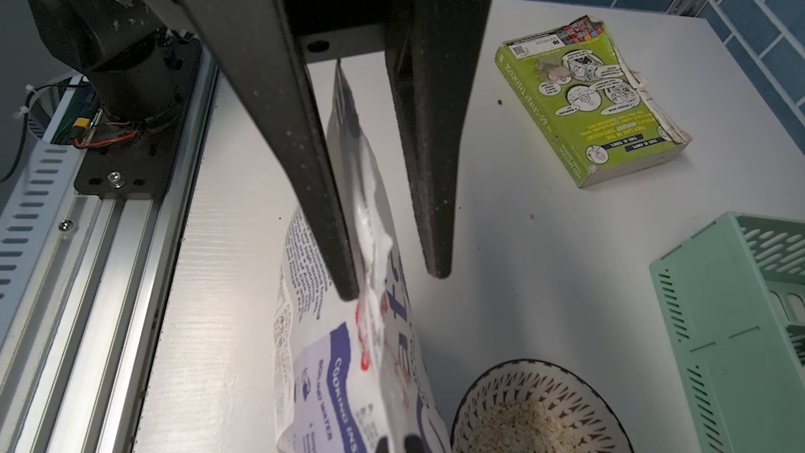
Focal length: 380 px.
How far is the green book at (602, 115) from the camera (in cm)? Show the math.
True size ≈ 19.5 cm
Edges: (546, 32), (639, 169)
Apparent size = √((639 - 546)² + (169 - 32)²) = 166 px
Depth = focal length × true size / apparent size = 380 × 19.5 / 166 = 44.6 cm
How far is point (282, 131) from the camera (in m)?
0.087
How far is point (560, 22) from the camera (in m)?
0.553
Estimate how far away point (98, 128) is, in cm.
34.8
